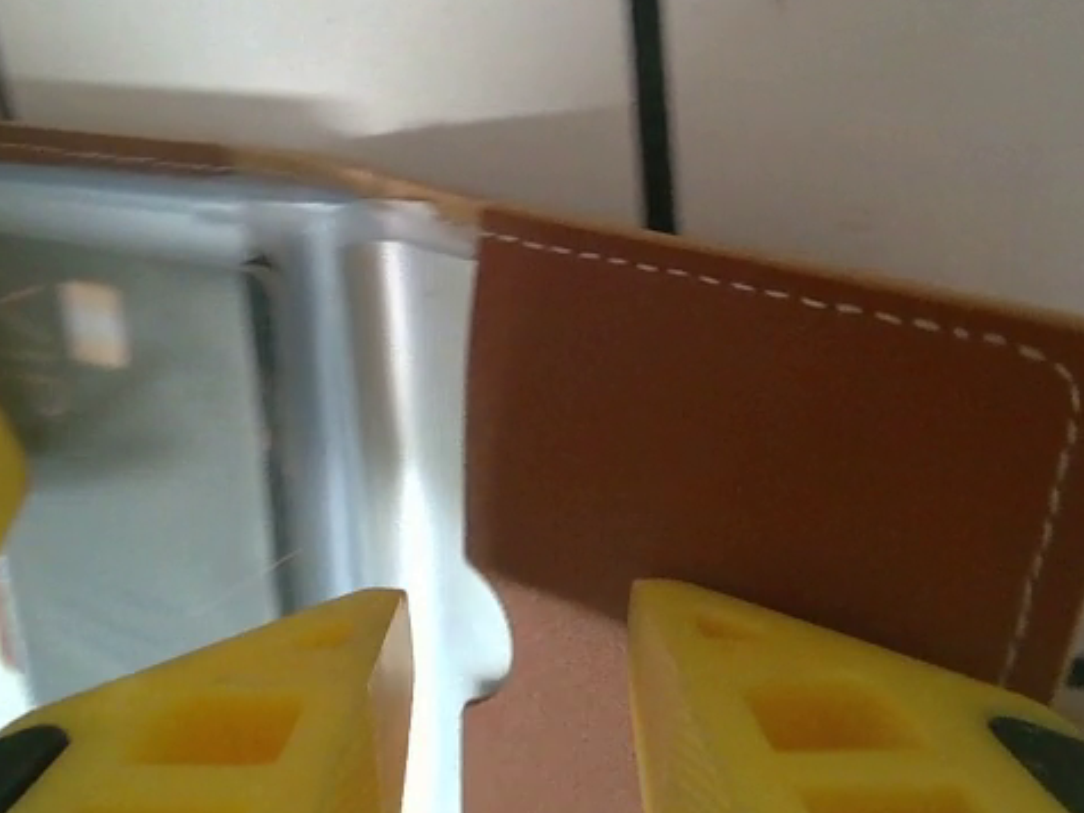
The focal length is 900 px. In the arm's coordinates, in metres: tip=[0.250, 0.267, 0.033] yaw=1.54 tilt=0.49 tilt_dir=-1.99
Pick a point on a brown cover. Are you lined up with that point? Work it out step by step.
Brown cover: at (861, 455)
Where the gripper would land: (548, 593)
Error right in the picture ≈ 0.030 m
Error up in the picture ≈ 0.023 m
Picture right, in the arm's axes = (cos(yaw), sin(yaw)) = (cos(1.54), sin(1.54)) = (0.031, 1.000)
Picture up, in the arm's axes = (-sin(yaw), cos(yaw)) = (-1.000, 0.031)
Move = error right × picture right + error up × picture up = 0.030 × (0.031, 1.000) + 0.023 × (-1.000, 0.031) = (-0.022, 0.031) m
Goal = tip + move = (0.250, 0.267) + (-0.022, 0.031) = (0.228, 0.298) m
Distance to move = √((-0.022)² + 0.031²) = 0.038 m
Lined up (within 0.02 m)? 0.038 ≥ 0.02, so no
